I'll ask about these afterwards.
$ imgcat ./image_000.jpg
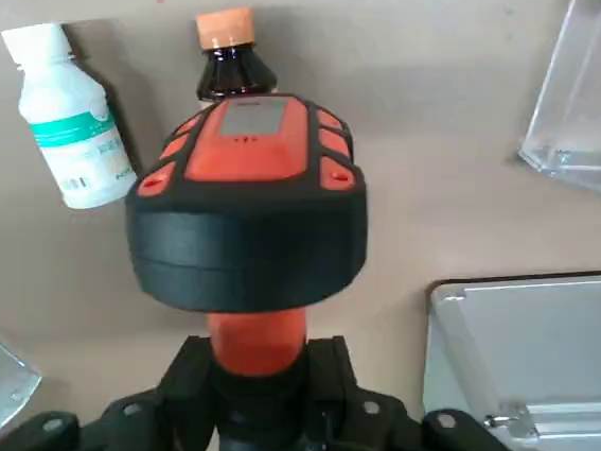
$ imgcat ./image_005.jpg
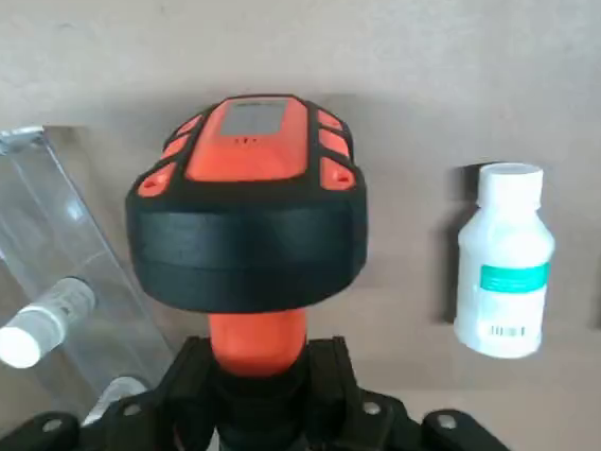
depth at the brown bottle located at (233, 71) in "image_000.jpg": 211 millimeters
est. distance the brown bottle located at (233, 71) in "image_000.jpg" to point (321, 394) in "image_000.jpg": 165 millimeters
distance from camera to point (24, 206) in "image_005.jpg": 256 millimeters
